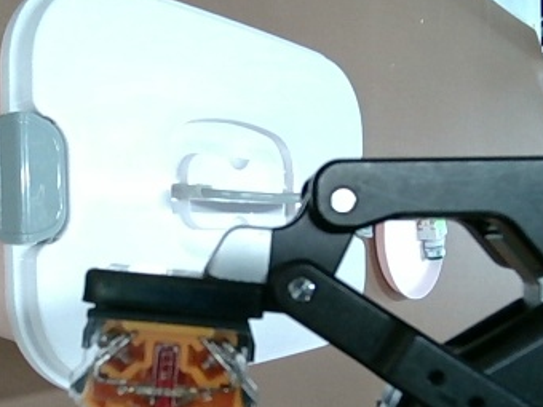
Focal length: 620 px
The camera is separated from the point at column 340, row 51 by 32.2 inches.
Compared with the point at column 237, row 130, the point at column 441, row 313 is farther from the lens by 23.2 inches.
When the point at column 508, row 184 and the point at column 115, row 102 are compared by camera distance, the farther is the point at column 115, row 102.
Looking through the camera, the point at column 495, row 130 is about 48.3 inches away.
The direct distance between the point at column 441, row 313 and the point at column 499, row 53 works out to 21.4 inches.
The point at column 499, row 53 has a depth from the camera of 49.4 inches.
